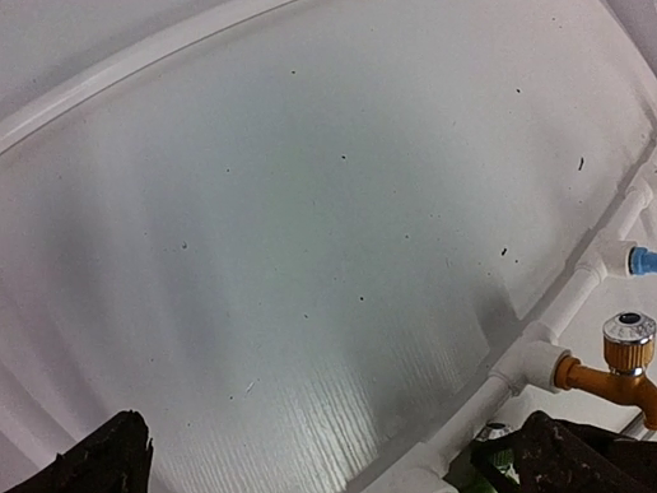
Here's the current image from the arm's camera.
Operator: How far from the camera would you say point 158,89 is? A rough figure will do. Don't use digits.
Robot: Thirty-five centimetres
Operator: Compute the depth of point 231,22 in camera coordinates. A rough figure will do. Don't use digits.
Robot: Thirty-seven centimetres
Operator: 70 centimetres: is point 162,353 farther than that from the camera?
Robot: No
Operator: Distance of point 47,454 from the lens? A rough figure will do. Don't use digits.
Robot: Seventeen centimetres
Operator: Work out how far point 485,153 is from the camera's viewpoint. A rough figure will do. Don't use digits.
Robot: Forty-one centimetres
